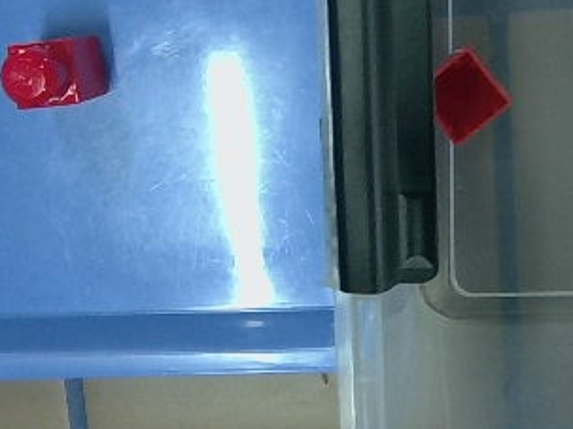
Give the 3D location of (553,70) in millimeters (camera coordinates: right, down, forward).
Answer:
(132, -71, 420)

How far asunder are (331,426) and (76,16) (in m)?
0.25

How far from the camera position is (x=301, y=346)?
0.45m

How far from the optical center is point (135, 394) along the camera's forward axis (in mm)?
494

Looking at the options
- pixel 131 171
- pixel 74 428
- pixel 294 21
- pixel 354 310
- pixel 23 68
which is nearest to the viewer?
pixel 354 310

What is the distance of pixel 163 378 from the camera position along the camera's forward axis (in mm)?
489

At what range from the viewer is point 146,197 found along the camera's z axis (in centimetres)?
46.6

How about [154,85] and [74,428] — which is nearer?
[154,85]

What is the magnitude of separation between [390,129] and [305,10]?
0.595 ft

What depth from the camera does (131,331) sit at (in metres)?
0.47

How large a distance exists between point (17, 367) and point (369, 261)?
25.8cm

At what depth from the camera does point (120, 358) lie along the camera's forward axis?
18.21 inches

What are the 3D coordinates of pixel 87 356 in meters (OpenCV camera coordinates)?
(-0.100, 0.071, 0.465)

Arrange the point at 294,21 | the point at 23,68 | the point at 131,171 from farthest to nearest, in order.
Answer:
1. the point at 131,171
2. the point at 294,21
3. the point at 23,68

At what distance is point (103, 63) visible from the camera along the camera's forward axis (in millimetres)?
448

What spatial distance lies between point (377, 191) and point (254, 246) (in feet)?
0.65

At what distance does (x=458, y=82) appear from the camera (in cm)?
37.0

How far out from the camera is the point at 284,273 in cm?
46.6

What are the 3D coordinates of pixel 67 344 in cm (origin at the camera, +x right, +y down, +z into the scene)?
(-11.1, 6.6, 47.0)

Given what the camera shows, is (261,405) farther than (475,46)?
Yes

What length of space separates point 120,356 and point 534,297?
0.21 metres

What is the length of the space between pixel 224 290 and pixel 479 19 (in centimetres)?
19.3
